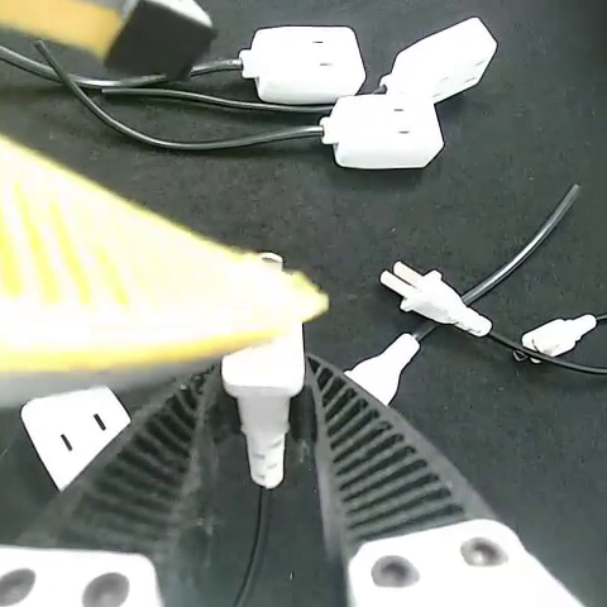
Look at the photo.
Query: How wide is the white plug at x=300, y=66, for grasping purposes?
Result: 3.4 centimeters
